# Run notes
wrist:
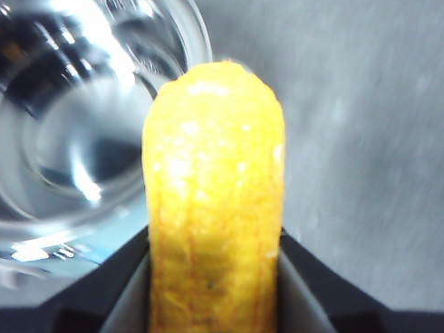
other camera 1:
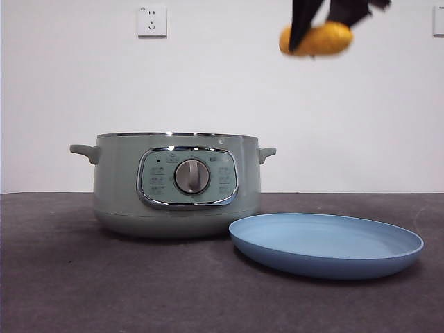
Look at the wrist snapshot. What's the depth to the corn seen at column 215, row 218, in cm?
It's 9.5 centimeters away.
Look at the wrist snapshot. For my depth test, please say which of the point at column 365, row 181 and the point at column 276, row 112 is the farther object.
The point at column 365, row 181, I'd say.
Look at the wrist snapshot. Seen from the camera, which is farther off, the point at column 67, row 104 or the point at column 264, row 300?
The point at column 67, row 104 is further away.
